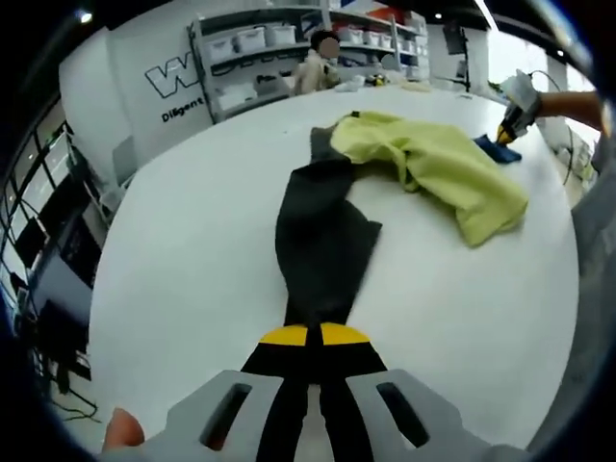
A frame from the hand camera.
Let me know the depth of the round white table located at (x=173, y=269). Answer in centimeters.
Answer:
18.1 centimeters or so.
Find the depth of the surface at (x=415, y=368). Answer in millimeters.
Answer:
92 millimeters.
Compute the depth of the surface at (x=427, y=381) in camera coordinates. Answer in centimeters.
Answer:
Somewhere near 8.3 centimeters.
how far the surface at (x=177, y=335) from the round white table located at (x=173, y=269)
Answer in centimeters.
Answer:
Roughly 7.9 centimeters.
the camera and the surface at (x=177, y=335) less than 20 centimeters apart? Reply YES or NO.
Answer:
YES.
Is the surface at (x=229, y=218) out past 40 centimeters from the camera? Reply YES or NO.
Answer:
NO.
